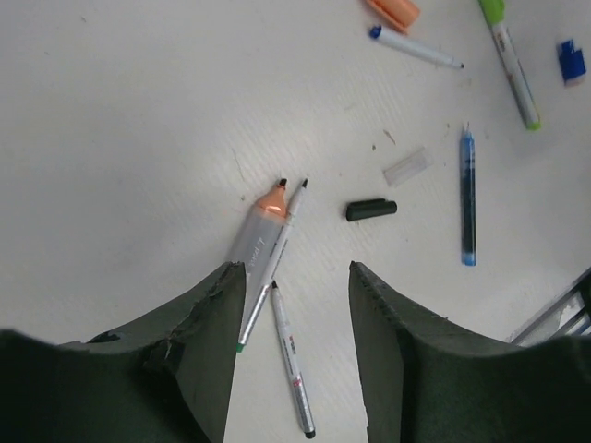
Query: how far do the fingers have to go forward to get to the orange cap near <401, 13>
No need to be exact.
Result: Ignoring sideways offset, the orange cap near <401, 13> is ahead of the fingertips along the gripper's axis by 20 cm.
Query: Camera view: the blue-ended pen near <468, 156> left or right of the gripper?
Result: Relative to the end effector, the blue-ended pen near <468, 156> falls on the right.
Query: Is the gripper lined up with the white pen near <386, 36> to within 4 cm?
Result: no
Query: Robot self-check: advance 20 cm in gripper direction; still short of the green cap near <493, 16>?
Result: yes
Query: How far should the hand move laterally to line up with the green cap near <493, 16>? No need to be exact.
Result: The sideways correction needed to align the end effector with the green cap near <493, 16> is 16 cm to the right.
